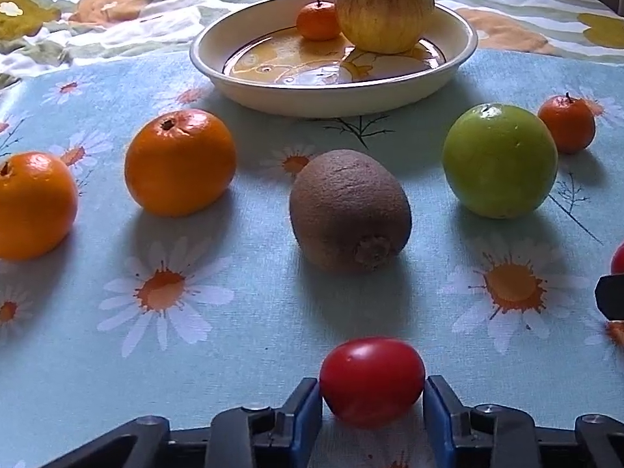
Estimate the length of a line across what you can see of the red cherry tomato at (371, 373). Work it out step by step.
Actual span ≈ 2.7 cm
Edges: (358, 339), (390, 422)
Apparent span = √((390 − 358)² + (422 − 339)²) = 89 px
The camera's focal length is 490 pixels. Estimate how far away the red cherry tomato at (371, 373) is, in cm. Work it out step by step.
Depth = focal length × actual span ÷ apparent span = 490 × 2.7 ÷ 89 = 14.9 cm
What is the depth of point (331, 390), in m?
0.14
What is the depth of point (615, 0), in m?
1.20
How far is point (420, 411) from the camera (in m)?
0.17
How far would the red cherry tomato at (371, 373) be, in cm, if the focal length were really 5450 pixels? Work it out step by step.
Depth = focal length × actual span ÷ apparent span = 5450 × 2.7 ÷ 89 = 165.3 cm
